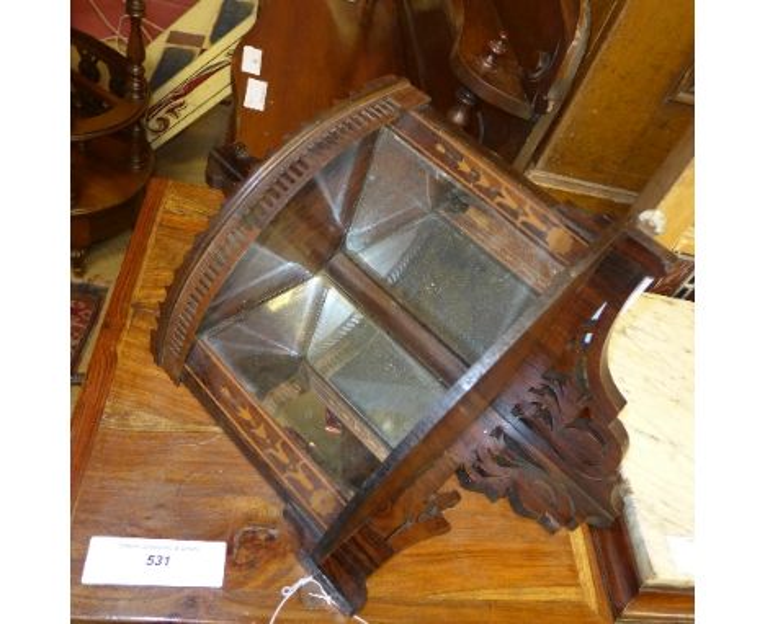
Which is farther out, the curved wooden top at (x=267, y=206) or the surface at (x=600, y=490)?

The surface at (x=600, y=490)

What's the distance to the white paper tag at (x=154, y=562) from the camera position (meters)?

Approximately 0.77 m

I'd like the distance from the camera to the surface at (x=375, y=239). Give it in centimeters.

Approximately 90 cm

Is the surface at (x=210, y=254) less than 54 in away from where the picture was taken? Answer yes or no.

Yes

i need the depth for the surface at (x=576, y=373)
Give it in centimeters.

Approximately 80 cm

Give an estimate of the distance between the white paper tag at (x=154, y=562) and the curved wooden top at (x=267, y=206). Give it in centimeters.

Approximately 28 cm

